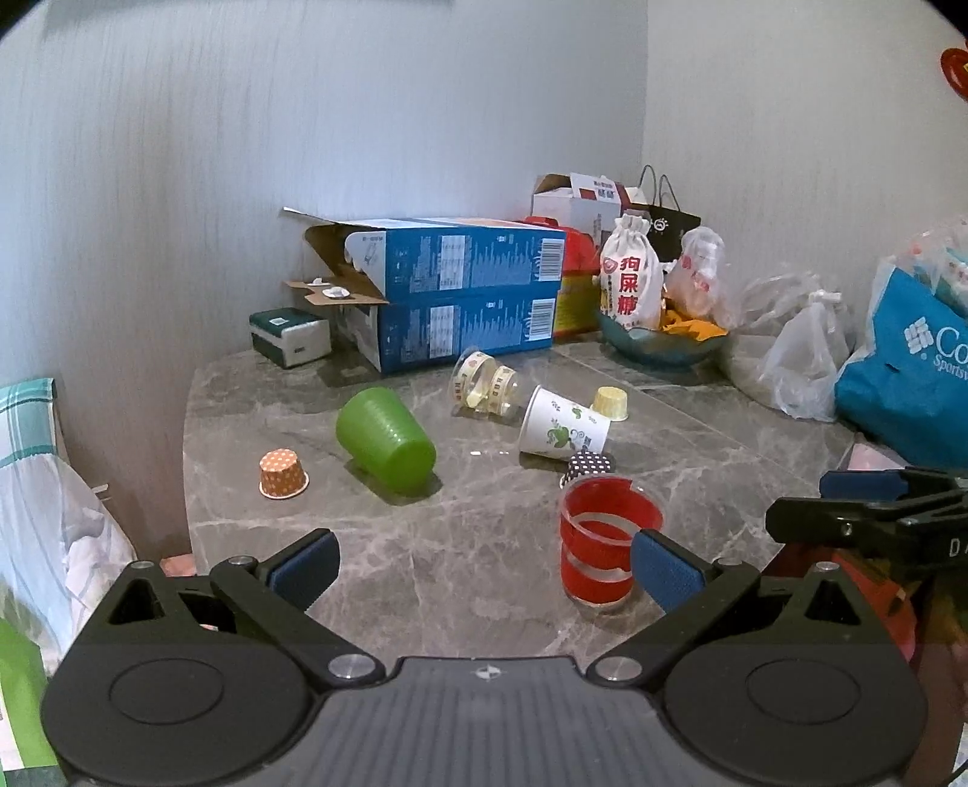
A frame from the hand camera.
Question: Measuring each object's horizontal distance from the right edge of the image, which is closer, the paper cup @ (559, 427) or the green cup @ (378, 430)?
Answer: the paper cup

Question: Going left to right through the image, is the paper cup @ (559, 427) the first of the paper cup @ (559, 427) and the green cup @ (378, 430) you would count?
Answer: no

